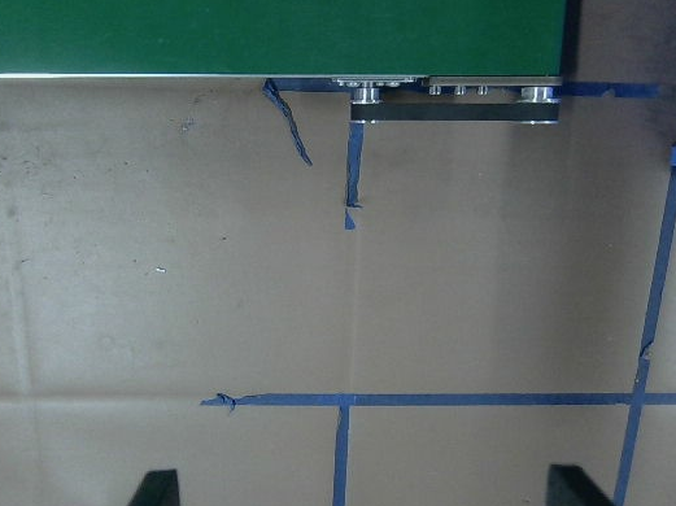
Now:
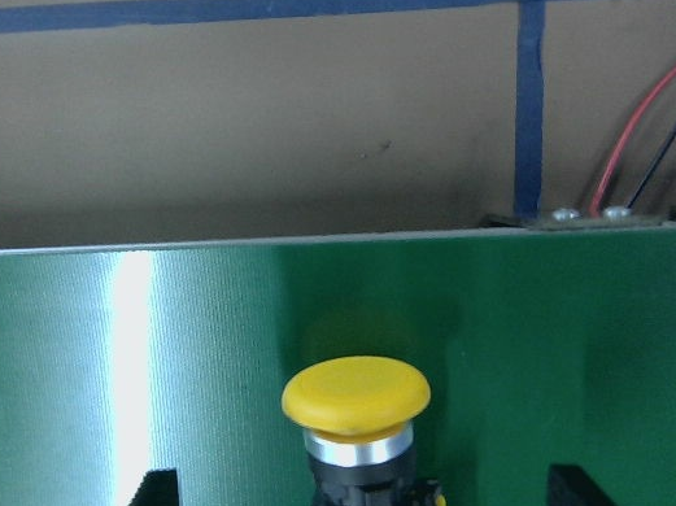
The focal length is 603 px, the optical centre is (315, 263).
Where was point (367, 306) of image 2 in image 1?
out of view
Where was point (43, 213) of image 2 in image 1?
out of view
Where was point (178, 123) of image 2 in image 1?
out of view
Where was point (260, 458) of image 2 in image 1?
out of view
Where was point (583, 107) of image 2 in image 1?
out of view
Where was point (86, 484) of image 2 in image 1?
out of view
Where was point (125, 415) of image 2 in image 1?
out of view
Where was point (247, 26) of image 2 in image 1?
out of view
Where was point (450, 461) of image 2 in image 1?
out of view
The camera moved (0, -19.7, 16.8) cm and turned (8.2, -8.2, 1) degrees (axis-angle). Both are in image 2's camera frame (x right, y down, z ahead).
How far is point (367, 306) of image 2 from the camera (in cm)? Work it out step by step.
Match in image 1: out of view, so can't triangulate
Estimated depth: about 17.9 cm
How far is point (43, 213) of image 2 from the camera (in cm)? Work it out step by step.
Match in image 1: out of view, so can't triangulate
Estimated depth: about 26.0 cm
